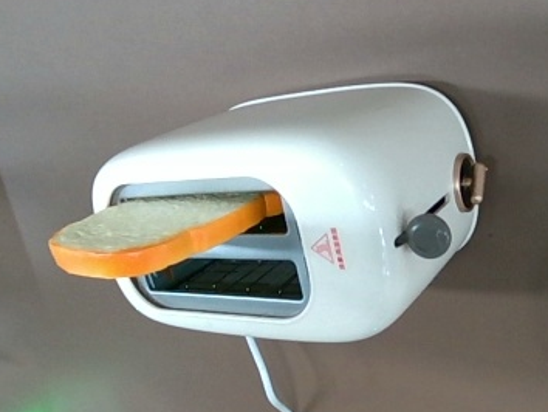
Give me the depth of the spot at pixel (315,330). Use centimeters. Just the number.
34.4
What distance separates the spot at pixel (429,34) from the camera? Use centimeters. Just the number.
41.0
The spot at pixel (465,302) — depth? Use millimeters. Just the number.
463
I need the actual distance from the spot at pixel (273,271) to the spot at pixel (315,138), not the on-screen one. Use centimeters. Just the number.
10.7
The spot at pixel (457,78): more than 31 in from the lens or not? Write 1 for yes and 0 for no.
0
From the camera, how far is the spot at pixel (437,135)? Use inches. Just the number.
14.5
